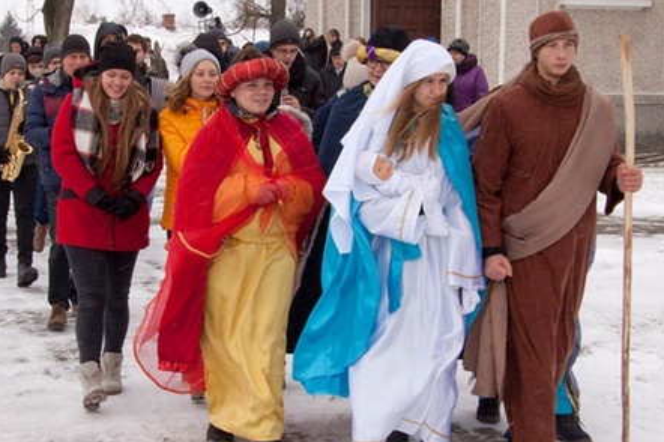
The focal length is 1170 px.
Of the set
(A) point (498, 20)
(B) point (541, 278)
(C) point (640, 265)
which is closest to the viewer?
(B) point (541, 278)

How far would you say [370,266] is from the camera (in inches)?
181

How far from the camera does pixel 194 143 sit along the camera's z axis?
5201 millimetres

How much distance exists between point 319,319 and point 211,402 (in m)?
0.85

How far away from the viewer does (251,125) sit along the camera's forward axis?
527cm

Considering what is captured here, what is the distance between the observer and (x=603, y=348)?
6.97 meters

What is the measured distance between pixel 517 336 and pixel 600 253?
5.53 m

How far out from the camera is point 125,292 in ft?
19.7

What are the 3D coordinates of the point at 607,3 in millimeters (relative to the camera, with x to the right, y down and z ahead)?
(4159, -3282, 17951)

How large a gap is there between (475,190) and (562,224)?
1.20 ft

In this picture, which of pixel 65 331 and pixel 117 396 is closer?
pixel 117 396

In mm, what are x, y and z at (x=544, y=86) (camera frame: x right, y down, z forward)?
(820, -520, 4582)

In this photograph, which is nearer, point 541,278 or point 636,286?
point 541,278

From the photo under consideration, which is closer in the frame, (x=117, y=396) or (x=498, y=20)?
(x=117, y=396)

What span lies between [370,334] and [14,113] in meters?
5.45

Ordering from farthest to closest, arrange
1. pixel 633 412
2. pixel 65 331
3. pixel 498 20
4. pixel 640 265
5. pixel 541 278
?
pixel 498 20 > pixel 640 265 > pixel 65 331 > pixel 633 412 > pixel 541 278

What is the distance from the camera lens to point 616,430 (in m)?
5.54

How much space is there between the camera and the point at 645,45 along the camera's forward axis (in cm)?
1832

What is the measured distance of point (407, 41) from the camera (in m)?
5.55

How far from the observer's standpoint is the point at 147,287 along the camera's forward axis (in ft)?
28.4

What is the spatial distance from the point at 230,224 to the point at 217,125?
0.45m

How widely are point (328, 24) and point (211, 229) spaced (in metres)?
17.1

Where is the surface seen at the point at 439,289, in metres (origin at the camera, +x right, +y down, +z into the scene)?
(0.41, 0.26, 4.57)
